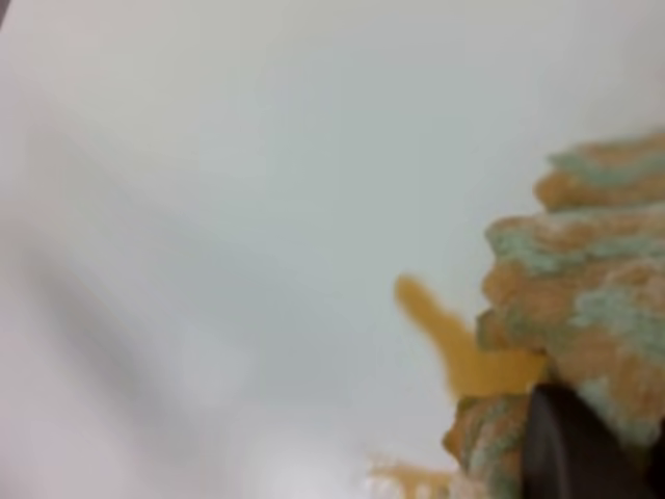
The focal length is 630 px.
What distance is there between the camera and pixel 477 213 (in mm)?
204

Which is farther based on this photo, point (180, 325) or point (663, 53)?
point (180, 325)

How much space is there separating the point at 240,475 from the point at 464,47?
0.182 meters

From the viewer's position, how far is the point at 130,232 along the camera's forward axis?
285mm

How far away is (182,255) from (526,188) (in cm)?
14.6

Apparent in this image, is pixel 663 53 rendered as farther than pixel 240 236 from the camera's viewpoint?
No

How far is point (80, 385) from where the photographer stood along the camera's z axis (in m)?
0.302

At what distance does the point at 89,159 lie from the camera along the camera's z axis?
295 millimetres

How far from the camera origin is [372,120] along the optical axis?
22.6 centimetres

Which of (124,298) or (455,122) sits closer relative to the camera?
(455,122)

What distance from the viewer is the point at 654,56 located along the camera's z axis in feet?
0.581

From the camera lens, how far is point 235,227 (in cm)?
25.8

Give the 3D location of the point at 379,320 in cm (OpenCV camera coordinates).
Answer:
(2.1, 1.9, 22.3)

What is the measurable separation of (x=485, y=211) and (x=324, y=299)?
0.222ft

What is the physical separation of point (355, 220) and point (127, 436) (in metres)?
0.149

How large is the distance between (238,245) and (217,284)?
19 millimetres

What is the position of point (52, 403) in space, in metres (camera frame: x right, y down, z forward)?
(-0.130, 0.066, 0.309)

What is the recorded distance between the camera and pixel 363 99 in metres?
0.228

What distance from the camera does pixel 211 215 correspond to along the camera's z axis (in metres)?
0.264

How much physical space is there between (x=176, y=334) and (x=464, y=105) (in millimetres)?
152

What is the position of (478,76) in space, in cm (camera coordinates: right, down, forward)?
(5.1, -6.2, 20.5)
